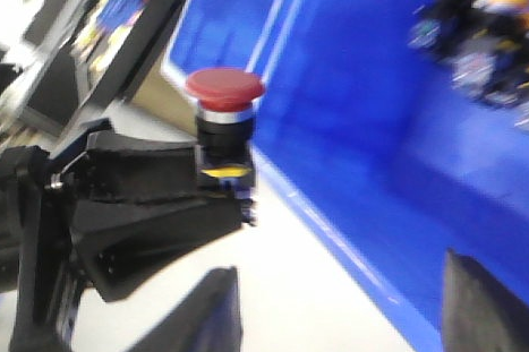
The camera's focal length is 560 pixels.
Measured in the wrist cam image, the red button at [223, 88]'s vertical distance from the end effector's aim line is 0.7 cm up.
